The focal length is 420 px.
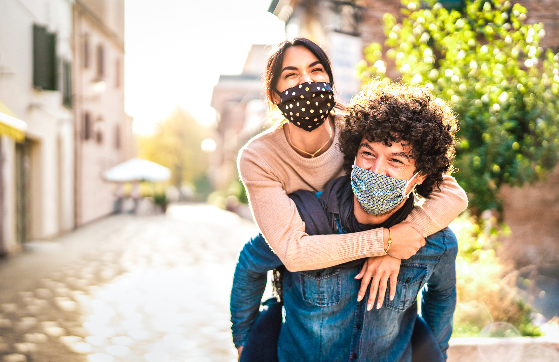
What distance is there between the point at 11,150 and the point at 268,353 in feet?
34.1

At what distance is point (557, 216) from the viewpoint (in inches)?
354

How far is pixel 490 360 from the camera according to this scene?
3.46 meters

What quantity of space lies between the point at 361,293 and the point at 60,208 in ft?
47.4

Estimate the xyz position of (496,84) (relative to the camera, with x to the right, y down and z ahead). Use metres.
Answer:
(2.51, -1.12, 4.90)

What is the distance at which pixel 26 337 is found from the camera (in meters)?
4.66

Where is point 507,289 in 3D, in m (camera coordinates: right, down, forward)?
(2.48, 1.18, 4.61)

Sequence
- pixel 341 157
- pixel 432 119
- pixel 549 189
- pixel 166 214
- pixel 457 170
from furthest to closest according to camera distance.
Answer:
pixel 166 214 → pixel 549 189 → pixel 457 170 → pixel 341 157 → pixel 432 119

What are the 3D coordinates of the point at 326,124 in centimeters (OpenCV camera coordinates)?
(26, -31, 229)

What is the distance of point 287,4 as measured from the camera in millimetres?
13672

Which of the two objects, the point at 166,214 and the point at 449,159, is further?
the point at 166,214

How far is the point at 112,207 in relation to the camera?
78.1 feet

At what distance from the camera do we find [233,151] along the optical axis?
106 ft

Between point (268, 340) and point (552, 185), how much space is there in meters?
9.00

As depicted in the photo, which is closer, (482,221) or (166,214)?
(482,221)

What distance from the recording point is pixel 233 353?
4340 mm

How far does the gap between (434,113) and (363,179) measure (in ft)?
1.40

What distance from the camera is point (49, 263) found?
906cm

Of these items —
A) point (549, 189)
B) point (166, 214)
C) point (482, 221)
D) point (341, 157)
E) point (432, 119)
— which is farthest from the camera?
point (166, 214)

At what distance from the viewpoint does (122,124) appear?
76.5 feet

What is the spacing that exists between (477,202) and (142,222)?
16.0m

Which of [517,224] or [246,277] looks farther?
[517,224]

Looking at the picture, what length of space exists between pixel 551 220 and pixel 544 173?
13.0 ft
